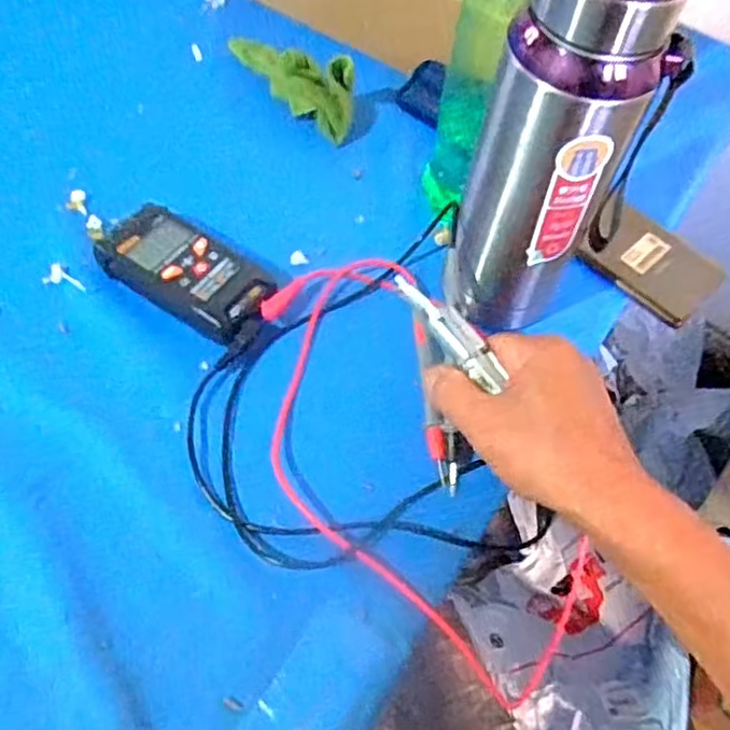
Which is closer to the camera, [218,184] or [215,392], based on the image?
[215,392]

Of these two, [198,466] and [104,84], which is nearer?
[198,466]

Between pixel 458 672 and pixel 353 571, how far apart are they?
0.62 metres

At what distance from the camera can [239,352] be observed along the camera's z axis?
0.46 m

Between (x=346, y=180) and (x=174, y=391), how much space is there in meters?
0.22

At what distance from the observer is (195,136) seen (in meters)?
0.58

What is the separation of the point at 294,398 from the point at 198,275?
10.2cm

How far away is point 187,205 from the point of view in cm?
54.0

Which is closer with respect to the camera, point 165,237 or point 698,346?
point 165,237

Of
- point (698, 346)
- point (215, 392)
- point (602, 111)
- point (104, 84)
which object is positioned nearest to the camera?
point (602, 111)

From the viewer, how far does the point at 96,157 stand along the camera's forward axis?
0.55 m

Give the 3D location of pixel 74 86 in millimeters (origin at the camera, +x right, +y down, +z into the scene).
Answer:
(-234, -224, 597)

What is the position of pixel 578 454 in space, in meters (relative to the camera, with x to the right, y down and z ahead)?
(0.102, 0.043, 0.355)

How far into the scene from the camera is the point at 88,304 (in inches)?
18.97

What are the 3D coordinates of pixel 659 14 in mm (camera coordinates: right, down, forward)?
(133, -159, 336)

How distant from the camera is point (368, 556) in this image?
1.340 feet

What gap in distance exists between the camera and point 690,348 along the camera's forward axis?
0.90 metres

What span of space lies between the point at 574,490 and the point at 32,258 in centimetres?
37.6

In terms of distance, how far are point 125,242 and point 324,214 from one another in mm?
147

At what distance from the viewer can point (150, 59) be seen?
0.62 metres

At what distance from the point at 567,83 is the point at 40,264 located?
34.9cm

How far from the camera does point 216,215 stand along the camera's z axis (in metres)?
0.54

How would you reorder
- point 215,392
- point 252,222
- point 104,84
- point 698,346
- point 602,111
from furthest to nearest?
point 698,346 → point 104,84 → point 252,222 → point 215,392 → point 602,111
